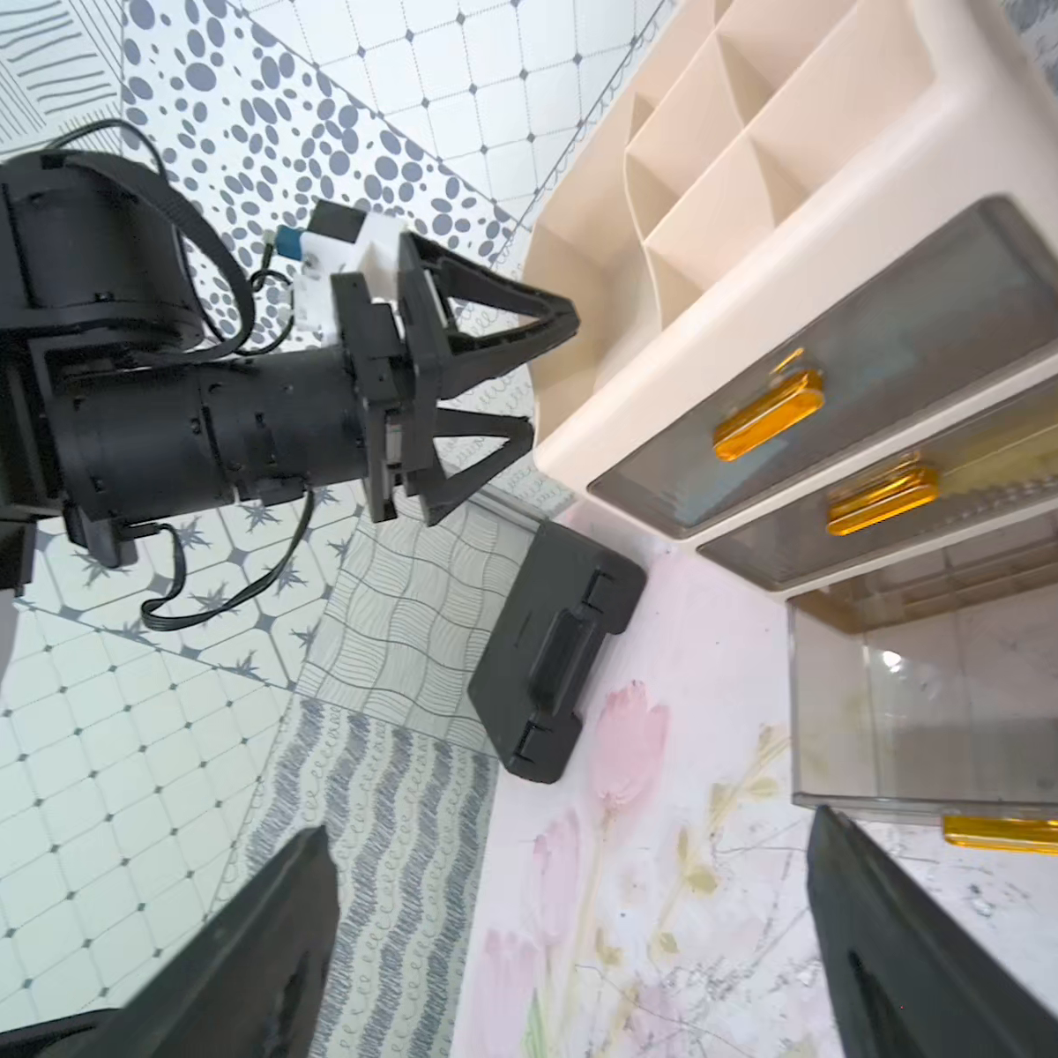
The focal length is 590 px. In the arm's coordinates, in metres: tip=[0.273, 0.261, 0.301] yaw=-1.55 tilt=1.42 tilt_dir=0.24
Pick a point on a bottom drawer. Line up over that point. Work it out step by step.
Bottom drawer: pixel (1042, 674)
Going straight down, the gripper lands: right of the picture
Gap right in the picture ≈ 0.012 m (measured parallel to the ground, though from here the point appears left of the landing spot)
Gap up in the picture ≈ 0.141 m
Picture right, in the arm's axes = (cos(yaw), sin(yaw)) = (cos(-1.55), sin(-1.55)) = (0.021, -1.000)
Picture up, in the arm's axes = (-sin(yaw), cos(yaw)) = (1.000, 0.021)
Move = gap right * picture right + gap up * picture up = 0.012 * (0.021, -1.000) + 0.141 * (1.000, 0.021) = (0.141, -0.009) m
Target = tip + move = (0.273, 0.261) + (0.141, -0.009) = (0.414, 0.252) m
Distance to move = sqrt(0.141^2 + (-0.009)^2) = 0.141 m
Lined up to begin with (within 0.02 m)? 0.141 >= 0.02, so no
